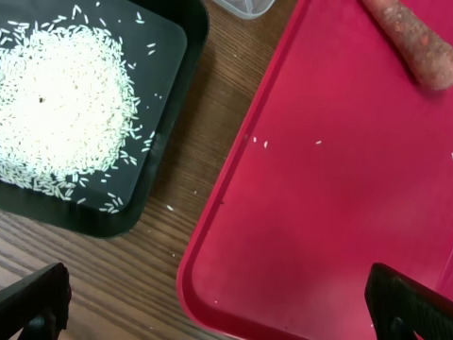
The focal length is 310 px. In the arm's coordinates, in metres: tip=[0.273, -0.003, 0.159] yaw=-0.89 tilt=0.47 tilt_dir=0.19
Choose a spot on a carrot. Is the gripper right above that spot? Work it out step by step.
Carrot: at (434, 60)
Spot straight below the gripper: (171, 201)
Offset right in the image: about 0.239 m
Offset up in the image: about 0.130 m
Image right, in the arm's axes = (cos(yaw), sin(yaw)) = (cos(-0.89), sin(-0.89)) = (0.629, -0.777)
Image up, in the arm's axes = (-sin(yaw), cos(yaw)) = (0.777, 0.629)
Move = offset right * image right + offset up * image up = 0.239 * (0.629, -0.777) + 0.130 * (0.777, 0.629) = (0.251, -0.104) m
New position = tip + move = (0.273, -0.003) + (0.251, -0.104) = (0.524, -0.107) m
Length of the move = sqrt(0.251^2 + (-0.104)^2) = 0.272 m
Lined up (within 0.02 m)? 0.272 >= 0.02, so no
